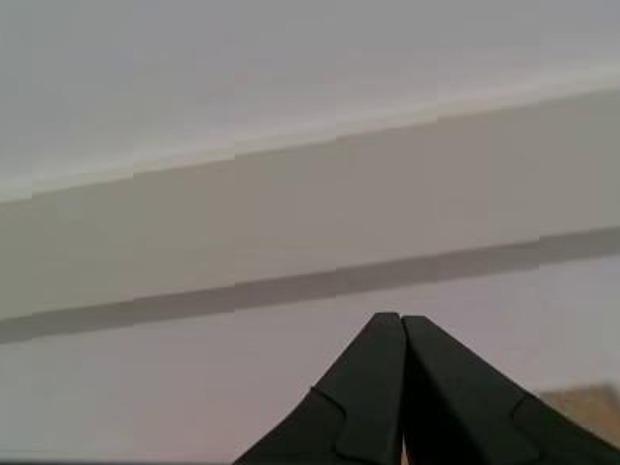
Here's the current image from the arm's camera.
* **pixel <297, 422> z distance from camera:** 0.07 m
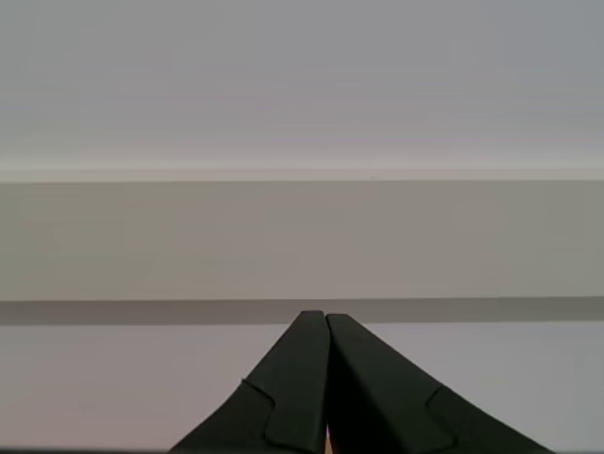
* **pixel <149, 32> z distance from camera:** 0.38 m
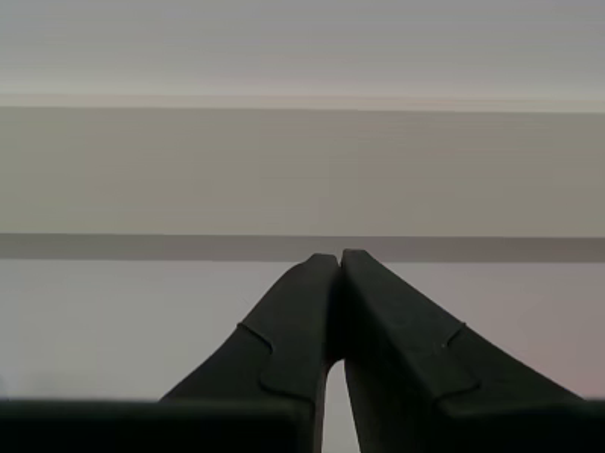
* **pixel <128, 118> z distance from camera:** 0.42 m
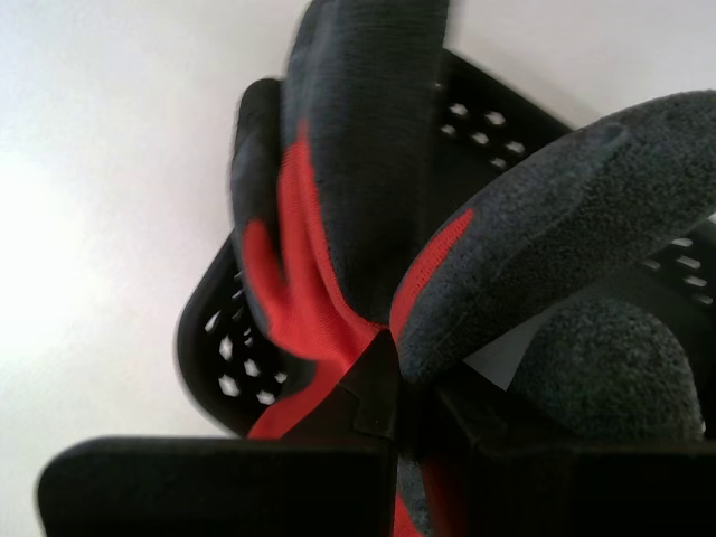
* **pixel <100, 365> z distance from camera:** 0.21 m
